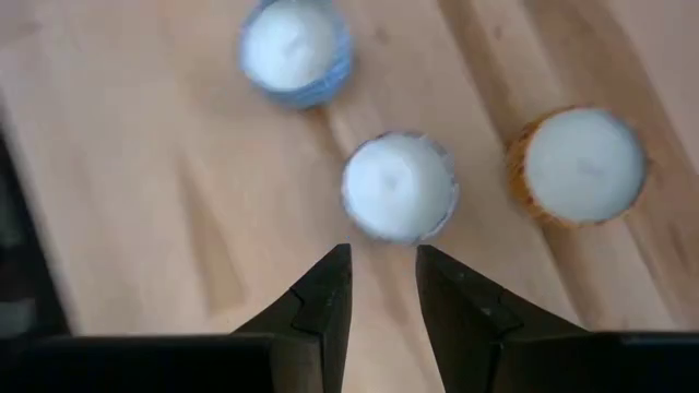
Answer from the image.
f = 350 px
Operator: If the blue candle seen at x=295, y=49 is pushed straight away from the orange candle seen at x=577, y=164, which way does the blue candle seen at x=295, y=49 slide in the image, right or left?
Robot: left
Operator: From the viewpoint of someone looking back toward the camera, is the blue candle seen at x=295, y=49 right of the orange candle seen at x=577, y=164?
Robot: yes
